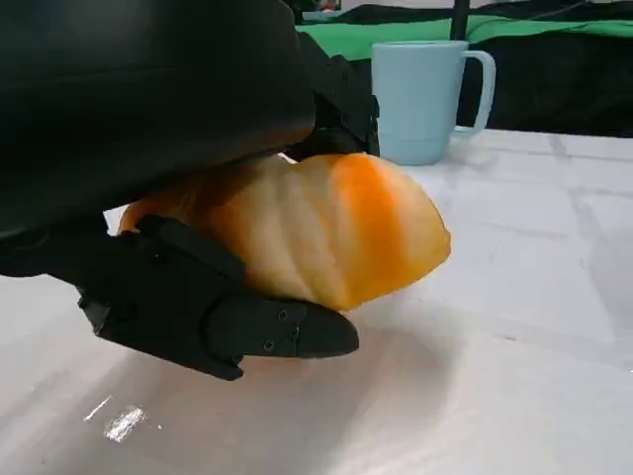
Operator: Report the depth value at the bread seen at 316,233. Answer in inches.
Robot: approximately 4in
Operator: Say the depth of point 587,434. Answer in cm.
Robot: approximately 12cm
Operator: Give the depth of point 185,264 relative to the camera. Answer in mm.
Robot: approximately 86mm
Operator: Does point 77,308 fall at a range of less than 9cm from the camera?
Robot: no
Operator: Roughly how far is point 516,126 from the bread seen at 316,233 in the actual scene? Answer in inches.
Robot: approximately 24in
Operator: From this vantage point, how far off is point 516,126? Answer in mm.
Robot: approximately 614mm
